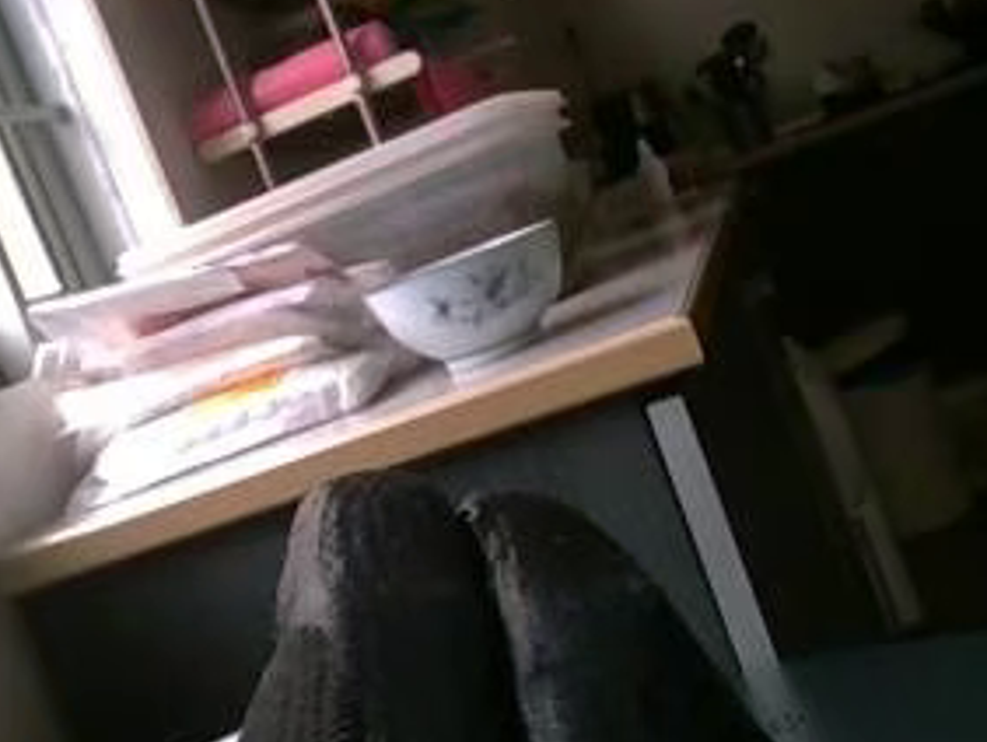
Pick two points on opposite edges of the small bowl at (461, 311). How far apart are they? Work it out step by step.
True size ~ 10.0 cm
Endpoints: (393, 339), (562, 271)
Apparent size = sqrt((562 - 393)**2 + (339 - 271)**2) = 182 px
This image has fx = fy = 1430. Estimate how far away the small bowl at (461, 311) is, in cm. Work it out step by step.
Depth = focal length * true size / apparent size = 1430 * 10.0 / 182 = 78.6 cm
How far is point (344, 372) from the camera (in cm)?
80.9
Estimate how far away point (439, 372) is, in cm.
80.9
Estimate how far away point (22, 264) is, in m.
1.085
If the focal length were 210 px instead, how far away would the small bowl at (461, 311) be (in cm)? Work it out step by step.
Depth = focal length * true size / apparent size = 210 * 10.0 / 182 = 11.5 cm
